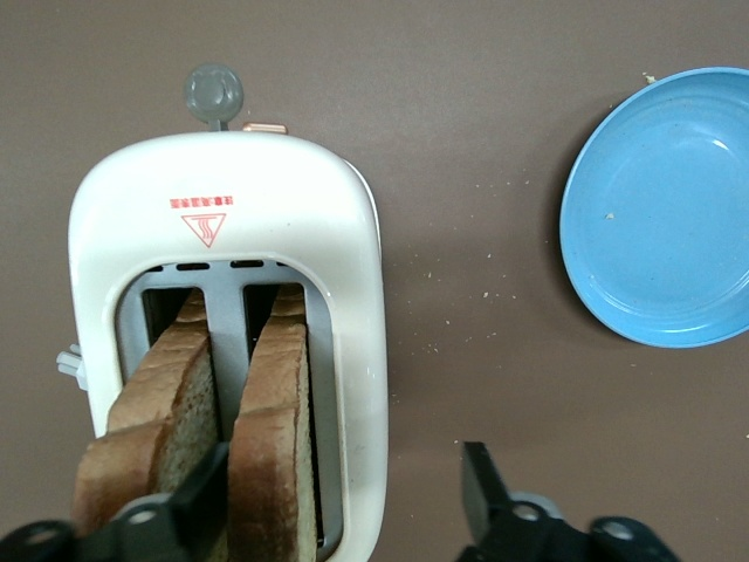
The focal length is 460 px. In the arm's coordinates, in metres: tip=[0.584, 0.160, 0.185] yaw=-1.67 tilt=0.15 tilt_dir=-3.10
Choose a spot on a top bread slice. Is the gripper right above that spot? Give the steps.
Top bread slice: pixel (162, 426)
Where the gripper would land: (352, 413)
Offset right in the picture ≈ -0.057 m
Offset up in the picture ≈ 0.025 m, after correcting for the viewing angle (in raw pixels, the point is below the landing spot)
Picture right, in the arm's axes = (cos(yaw), sin(yaw)) = (cos(-1.67), sin(-1.67)) = (-0.099, -0.995)
Picture up, in the arm's axes = (-sin(yaw), cos(yaw)) = (0.995, -0.099)
Move = offset right × picture right + offset up × picture up = -0.057 × (-0.099, -0.995) + 0.025 × (0.995, -0.099) = (0.031, 0.054) m
Target = tip + move = (0.584, 0.160) + (0.031, 0.054) = (0.615, 0.214) m
Distance to move = √(0.031² + 0.054²) = 0.062 m
Lined up (within 0.02 m)? 0.062 ≥ 0.02, so no
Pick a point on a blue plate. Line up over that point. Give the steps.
Blue plate: pixel (653, 225)
Where the gripper would land: (352, 413)
Offset right in the picture ≈ 0.224 m
Offset up in the picture ≈ 0.059 m
Picture right, in the arm's axes = (cos(yaw), sin(yaw)) = (cos(-1.67), sin(-1.67)) = (-0.099, -0.995)
Picture up, in the arm's axes = (-sin(yaw), cos(yaw)) = (0.995, -0.099)
Move = offset right × picture right + offset up × picture up = 0.224 × (-0.099, -0.995) + 0.059 × (0.995, -0.099) = (0.037, -0.229) m
Target = tip + move = (0.584, 0.160) + (0.037, -0.229) = (0.621, -0.069) m
Distance to move = √(0.037² + (-0.229)²) = 0.232 m
Already lined up (within 0.02 m)? 0.232 ≥ 0.02, so no
